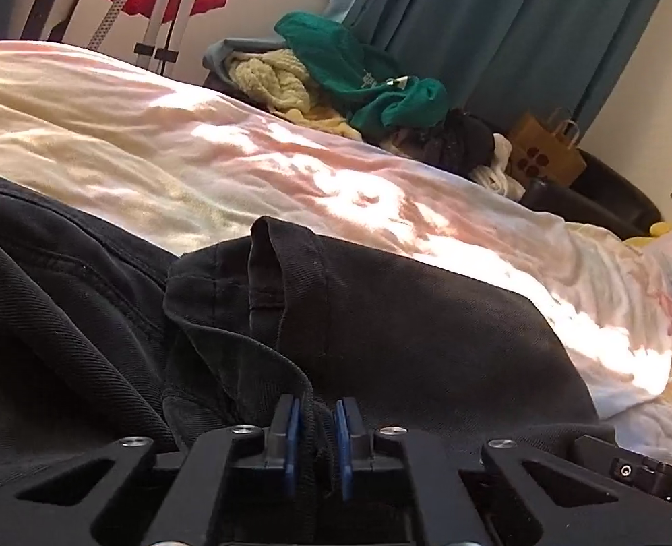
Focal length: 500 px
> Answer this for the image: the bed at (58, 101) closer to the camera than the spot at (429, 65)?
yes
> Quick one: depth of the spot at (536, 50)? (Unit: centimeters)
178.3 centimeters
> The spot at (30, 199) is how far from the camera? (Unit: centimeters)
22.7 centimeters
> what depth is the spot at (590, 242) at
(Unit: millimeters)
917 millimeters
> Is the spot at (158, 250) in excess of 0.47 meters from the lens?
no
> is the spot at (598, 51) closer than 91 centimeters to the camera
no
